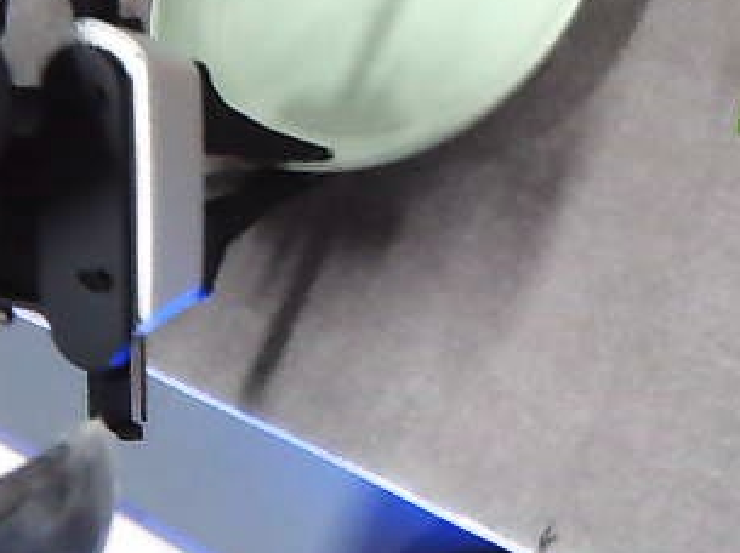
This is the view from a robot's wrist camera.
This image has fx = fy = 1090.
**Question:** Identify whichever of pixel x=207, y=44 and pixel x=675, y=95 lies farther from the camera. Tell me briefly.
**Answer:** Pixel x=207, y=44 lies farther out.

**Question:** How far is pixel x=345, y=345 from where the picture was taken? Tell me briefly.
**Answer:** I'd estimate 41.4 cm.

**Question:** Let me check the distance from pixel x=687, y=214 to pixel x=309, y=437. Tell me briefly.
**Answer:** They're about 16.0 cm apart.

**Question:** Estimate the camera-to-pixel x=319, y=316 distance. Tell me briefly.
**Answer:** It's 42.4 cm away.

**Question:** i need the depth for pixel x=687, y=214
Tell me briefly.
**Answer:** I'd estimate 36.7 cm.

